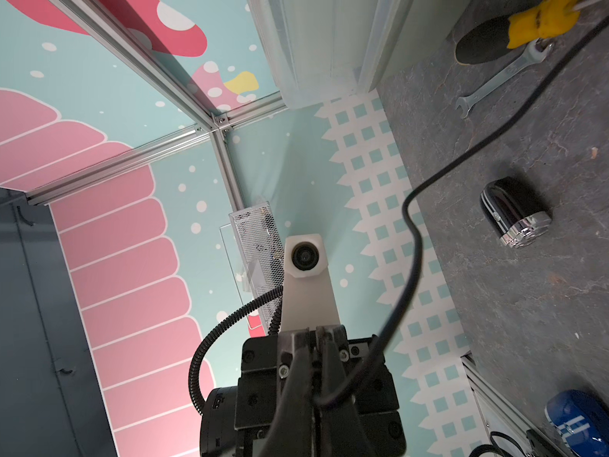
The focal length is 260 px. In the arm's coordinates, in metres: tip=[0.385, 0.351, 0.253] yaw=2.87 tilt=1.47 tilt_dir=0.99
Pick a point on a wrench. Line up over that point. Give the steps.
Wrench: pixel (532, 56)
Going straight down, the gripper lands: right of the image
Offset right in the image ≈ -0.096 m
Offset up in the image ≈ -0.150 m
Image right, in the arm's axes = (cos(yaw), sin(yaw)) = (cos(2.87), sin(2.87)) = (-0.963, 0.268)
Image up, in the arm's axes = (-sin(yaw), cos(yaw)) = (-0.268, -0.963)
Move = offset right · image right + offset up · image up = -0.096 · (-0.963, 0.268) + (-0.150) · (-0.268, -0.963) = (0.133, 0.119) m
Target = tip + move = (0.385, 0.351) + (0.133, 0.119) = (0.518, 0.470) m
Distance to move = √(0.133² + 0.119²) = 0.178 m
Lined up already (within 0.02 m)? 0.178 ≥ 0.02, so no
